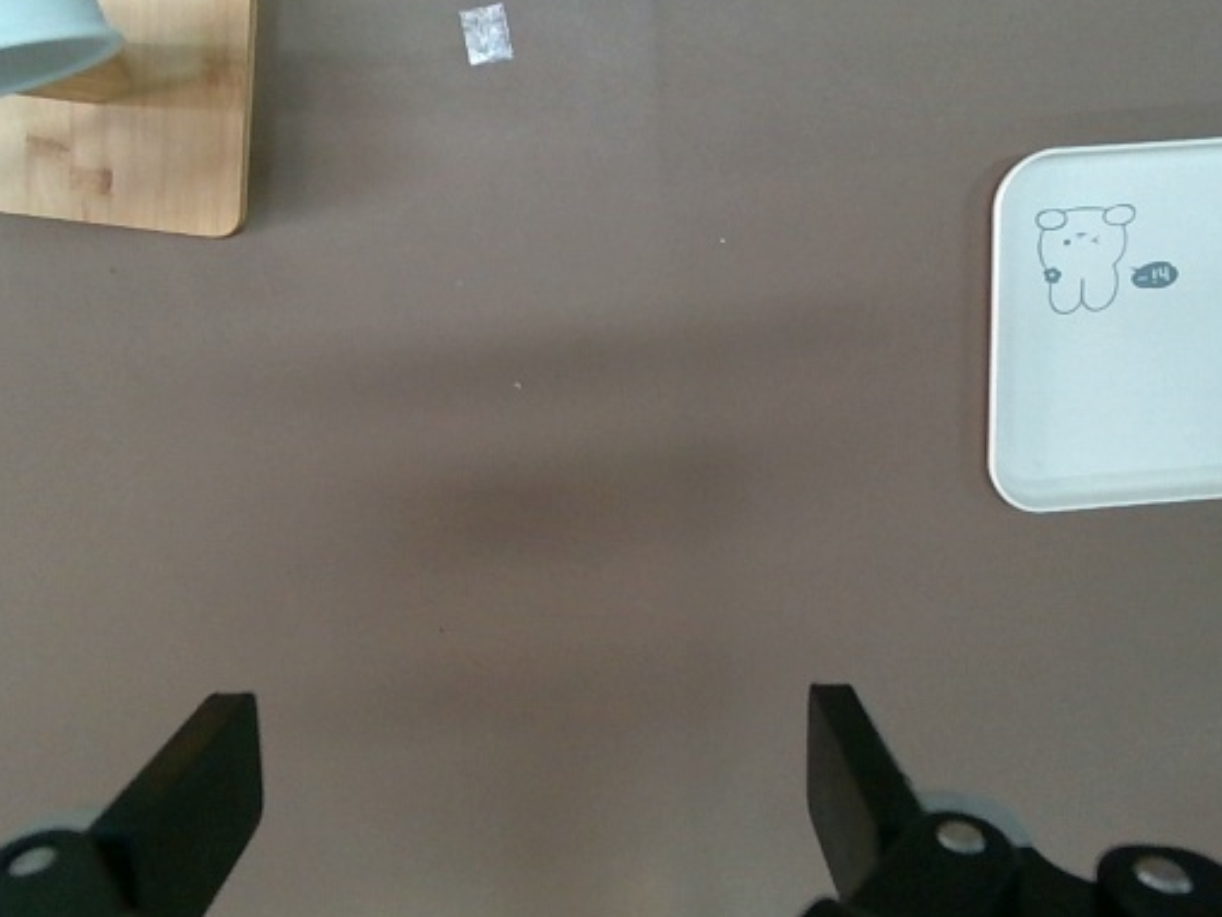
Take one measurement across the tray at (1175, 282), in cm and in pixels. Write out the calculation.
Physical size ≈ 21.9 cm
Edges: (1173, 142), (1173, 500)
Apparent size = 500 − 142 = 358 px
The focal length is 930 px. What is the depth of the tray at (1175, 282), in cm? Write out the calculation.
Depth = focal length × physical size ÷ apparent size = 930 × 21.9 ÷ 358 = 56.9 cm
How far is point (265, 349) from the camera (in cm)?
53.8
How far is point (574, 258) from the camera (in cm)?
53.4
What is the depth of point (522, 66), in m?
0.51
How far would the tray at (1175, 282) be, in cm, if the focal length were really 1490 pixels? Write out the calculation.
Depth = focal length × physical size ÷ apparent size = 1490 × 21.9 ÷ 358 = 91.1 cm
